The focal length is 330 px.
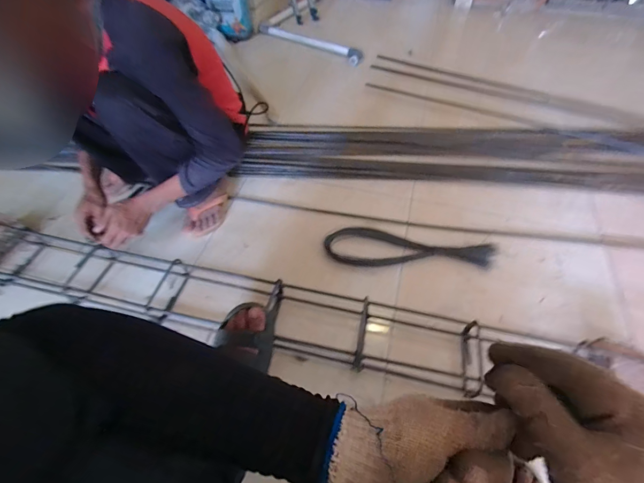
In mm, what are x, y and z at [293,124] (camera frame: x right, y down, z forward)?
(-99, -403, 1157)

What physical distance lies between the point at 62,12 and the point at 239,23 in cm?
89.9

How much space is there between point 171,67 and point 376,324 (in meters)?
0.675

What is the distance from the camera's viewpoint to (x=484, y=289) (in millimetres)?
787

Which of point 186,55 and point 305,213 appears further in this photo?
point 305,213

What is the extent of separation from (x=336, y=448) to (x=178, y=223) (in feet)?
2.689

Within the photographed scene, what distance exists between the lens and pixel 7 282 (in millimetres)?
807

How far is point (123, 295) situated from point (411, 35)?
7.049ft

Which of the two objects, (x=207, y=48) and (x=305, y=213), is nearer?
(x=207, y=48)

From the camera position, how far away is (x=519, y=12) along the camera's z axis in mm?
1956

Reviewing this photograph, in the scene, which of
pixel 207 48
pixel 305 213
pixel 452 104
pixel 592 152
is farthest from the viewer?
pixel 452 104

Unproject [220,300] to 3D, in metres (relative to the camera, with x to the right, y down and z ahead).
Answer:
(-0.238, 0.139, 0.786)

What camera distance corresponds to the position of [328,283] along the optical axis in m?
0.809

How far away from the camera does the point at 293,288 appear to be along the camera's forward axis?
78.2cm

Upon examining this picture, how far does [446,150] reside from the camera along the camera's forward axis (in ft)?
3.880

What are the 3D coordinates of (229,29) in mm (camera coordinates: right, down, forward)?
(-468, -1068, 1694)

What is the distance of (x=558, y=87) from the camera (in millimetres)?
1402

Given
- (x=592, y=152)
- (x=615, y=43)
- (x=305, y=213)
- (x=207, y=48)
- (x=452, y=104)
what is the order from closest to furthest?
(x=207, y=48) < (x=305, y=213) < (x=592, y=152) < (x=452, y=104) < (x=615, y=43)

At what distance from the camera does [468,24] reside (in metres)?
2.044

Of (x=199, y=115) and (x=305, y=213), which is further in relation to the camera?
(x=305, y=213)

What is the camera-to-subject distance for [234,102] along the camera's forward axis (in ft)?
2.941

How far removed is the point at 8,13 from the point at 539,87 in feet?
5.819

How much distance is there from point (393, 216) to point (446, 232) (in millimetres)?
148
